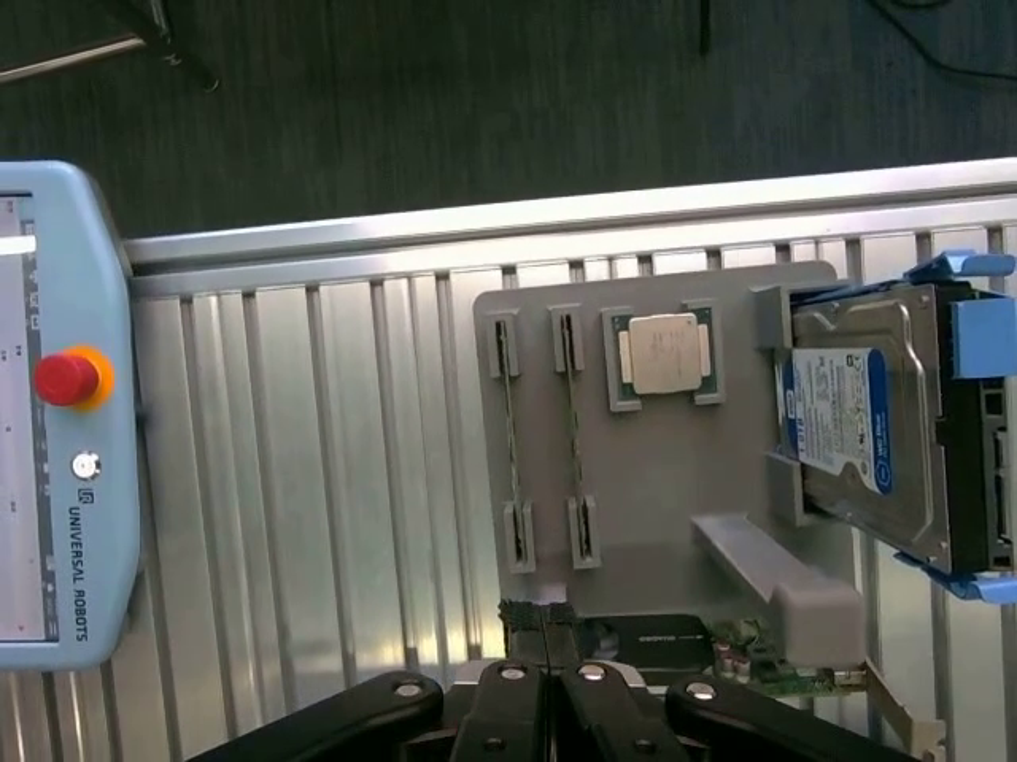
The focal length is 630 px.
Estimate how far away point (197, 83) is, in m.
1.19
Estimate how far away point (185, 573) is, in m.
0.39
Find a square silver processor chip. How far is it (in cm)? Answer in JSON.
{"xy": [663, 354], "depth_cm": 34.7}
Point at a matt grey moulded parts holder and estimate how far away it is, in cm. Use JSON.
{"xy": [636, 492], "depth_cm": 36.4}
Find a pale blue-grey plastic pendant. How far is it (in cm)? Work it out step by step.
Location: (72, 526)
Endpoints: (70, 165), (70, 669)
Span in the image = 669 - 165 = 504 px
Physical span ≈ 29.1 cm
Depth = focal length * physical span / span in the image = 630 * 29.1 / 504 = 36.4 cm
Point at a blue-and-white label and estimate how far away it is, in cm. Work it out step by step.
Location: (858, 431)
Endpoints: (830, 347), (838, 474)
Span in the image = sqrt((838 - 830)^2 + (474 - 347)^2) = 127 px
Physical span ≈ 5.8 cm
Depth = focal length * physical span / span in the image = 630 * 5.8 / 127 = 28.8 cm
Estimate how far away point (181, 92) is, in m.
1.21
